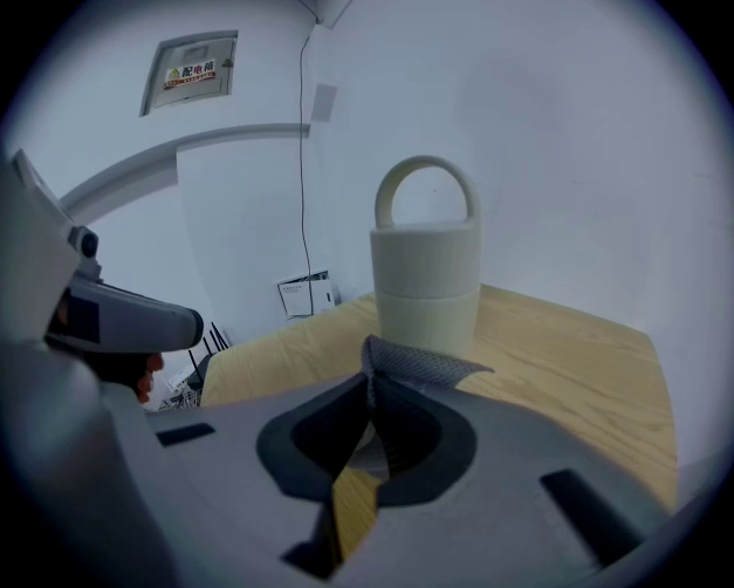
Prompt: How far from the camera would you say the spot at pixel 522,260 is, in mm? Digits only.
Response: 306

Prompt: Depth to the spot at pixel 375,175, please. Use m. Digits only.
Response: 0.584

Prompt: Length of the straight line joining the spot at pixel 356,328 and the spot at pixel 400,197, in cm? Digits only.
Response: 45.7

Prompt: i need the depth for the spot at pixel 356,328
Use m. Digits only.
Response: 0.320

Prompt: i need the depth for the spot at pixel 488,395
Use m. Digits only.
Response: 0.157

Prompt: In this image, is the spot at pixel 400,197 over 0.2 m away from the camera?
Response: yes

